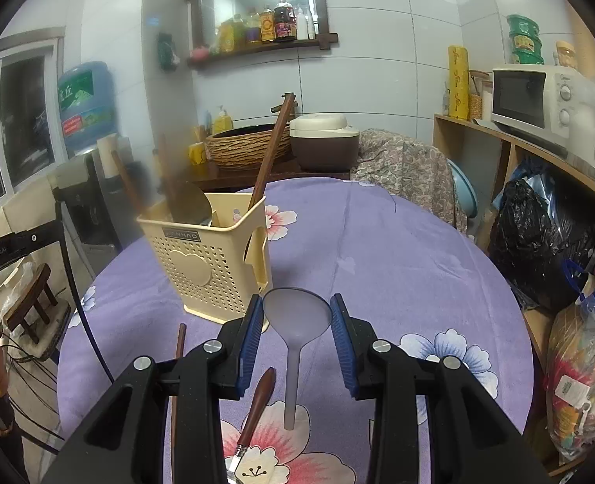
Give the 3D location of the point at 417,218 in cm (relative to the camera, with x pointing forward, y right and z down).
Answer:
(46.3, 25.3, -5.0)

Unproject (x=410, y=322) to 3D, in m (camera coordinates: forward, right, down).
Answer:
(0.267, 0.142, 0.102)

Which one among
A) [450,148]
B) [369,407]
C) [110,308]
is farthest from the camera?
[450,148]

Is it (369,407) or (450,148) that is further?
(450,148)

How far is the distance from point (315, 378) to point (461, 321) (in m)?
0.20

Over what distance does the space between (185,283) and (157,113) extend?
0.96m

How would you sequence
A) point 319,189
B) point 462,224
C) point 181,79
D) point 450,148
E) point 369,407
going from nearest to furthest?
point 369,407, point 319,189, point 462,224, point 181,79, point 450,148

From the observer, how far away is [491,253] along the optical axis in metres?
0.56

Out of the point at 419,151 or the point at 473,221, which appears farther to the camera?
the point at 473,221

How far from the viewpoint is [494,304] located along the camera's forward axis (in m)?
0.26

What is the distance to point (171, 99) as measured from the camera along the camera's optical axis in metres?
0.90

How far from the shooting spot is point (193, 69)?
3.218 feet

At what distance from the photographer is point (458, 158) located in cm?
105.8

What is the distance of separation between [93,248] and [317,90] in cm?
134.7

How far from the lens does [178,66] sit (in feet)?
2.86

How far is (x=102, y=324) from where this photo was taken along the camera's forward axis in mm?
283

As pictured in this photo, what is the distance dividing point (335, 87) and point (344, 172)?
56.0 centimetres

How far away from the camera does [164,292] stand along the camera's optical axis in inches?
13.56

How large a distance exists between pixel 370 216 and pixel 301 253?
0.584 feet

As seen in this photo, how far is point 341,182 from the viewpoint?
0.62 m

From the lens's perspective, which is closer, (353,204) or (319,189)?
(353,204)

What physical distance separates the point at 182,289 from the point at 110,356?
16.2cm

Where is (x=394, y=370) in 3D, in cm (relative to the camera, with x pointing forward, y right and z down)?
(6.5, 3.1, 4.1)
